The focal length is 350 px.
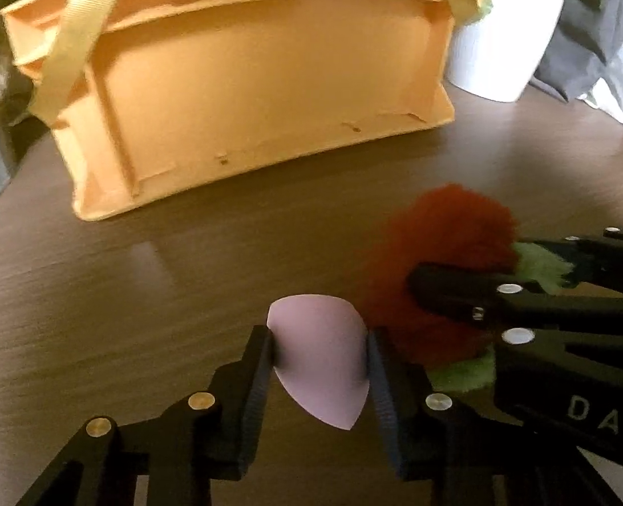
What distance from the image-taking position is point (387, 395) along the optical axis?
0.280 ft

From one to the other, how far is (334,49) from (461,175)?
4.89 inches

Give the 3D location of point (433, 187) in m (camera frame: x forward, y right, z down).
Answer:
(0.219, 0.081, -0.043)

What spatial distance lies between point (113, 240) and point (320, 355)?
145mm

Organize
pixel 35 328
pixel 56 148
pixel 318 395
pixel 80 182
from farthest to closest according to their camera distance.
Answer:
pixel 56 148 → pixel 80 182 → pixel 35 328 → pixel 318 395

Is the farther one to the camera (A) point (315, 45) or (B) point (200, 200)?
(B) point (200, 200)

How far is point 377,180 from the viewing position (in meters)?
0.221

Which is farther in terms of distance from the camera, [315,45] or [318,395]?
[315,45]

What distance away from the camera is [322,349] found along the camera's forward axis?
0.114 meters

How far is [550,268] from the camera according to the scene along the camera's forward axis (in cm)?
11.4

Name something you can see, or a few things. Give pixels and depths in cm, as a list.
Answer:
- pink sponge (318, 362): 11.3 cm

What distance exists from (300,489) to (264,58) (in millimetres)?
204

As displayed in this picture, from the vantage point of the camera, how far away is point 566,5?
0.942ft

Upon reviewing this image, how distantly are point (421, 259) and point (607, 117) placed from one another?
527 millimetres

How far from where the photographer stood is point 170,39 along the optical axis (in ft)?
0.441

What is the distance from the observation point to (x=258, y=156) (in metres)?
0.209

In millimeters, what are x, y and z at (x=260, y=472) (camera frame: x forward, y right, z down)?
(115, -20, 84)

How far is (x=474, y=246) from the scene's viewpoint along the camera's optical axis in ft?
0.384
